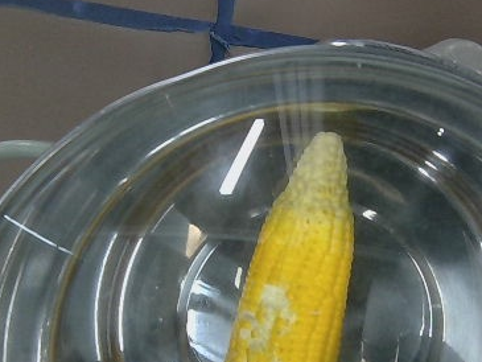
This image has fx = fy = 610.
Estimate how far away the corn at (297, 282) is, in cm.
26.0
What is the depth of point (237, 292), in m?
0.289
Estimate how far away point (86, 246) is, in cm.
21.9
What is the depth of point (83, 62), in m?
0.334
